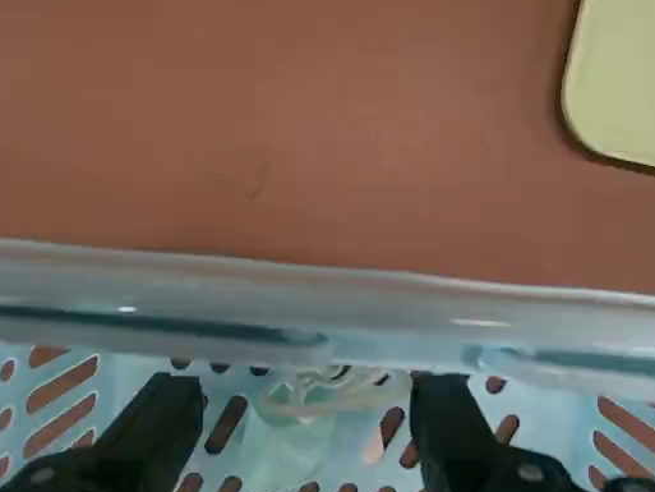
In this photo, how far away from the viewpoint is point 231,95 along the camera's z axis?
259 mm

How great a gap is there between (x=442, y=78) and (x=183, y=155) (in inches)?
5.65

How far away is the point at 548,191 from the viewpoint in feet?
0.866

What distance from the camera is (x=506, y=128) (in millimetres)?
260

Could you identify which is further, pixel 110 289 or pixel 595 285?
pixel 595 285

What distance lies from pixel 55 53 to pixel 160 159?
0.252 feet

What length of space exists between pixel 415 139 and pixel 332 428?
167mm

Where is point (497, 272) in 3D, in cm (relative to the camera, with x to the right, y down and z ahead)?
(9.3, 1.5, 26.9)

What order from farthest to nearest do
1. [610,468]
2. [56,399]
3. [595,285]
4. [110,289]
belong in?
1. [595,285]
2. [610,468]
3. [56,399]
4. [110,289]

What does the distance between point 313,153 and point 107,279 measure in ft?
0.593

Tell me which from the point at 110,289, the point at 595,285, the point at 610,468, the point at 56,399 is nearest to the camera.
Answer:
the point at 110,289

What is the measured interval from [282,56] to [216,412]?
197 millimetres

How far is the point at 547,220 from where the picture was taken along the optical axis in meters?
0.266

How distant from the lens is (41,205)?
0.872ft

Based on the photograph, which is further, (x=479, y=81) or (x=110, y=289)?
(x=479, y=81)

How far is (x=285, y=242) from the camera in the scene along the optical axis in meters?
0.268

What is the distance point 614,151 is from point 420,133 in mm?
105

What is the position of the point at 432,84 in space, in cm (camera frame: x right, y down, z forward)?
(5.6, -8.6, 25.8)

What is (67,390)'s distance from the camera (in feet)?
0.758

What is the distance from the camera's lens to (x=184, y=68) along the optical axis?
0.844 feet

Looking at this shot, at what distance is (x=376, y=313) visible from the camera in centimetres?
9.4

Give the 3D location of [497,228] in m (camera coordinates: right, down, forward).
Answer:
(0.093, -0.010, 0.267)

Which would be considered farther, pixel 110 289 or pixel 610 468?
pixel 610 468
